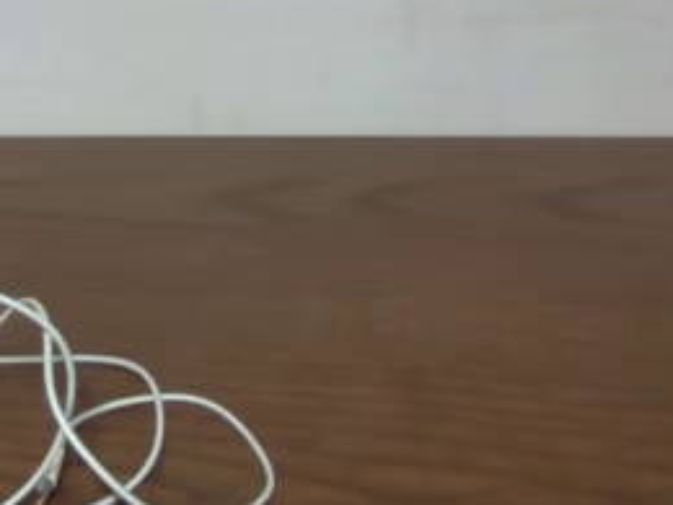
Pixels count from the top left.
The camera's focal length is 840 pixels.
(1) Find the depth of the surface at (3, 418). Use cm.
Solution: about 34.8cm
(2) Distance of the surface at (544, 169) from camera < 100cm? Reply YES or NO.
Solution: YES
(3) What's the length of the vector from the surface at (544, 169) to the surface at (640, 490) (cm)?
Solution: about 29.0cm
(4) farther from camera: the surface at (640, 490) or the surface at (345, 172)?
Solution: the surface at (345, 172)
(5) Between the surface at (254, 293) and the surface at (407, 221), how far is it (cm)?
Solution: about 12.1cm
(6) is the surface at (407, 221) nearer to camera compared to the surface at (467, 376)
Reply YES or NO.
Solution: NO
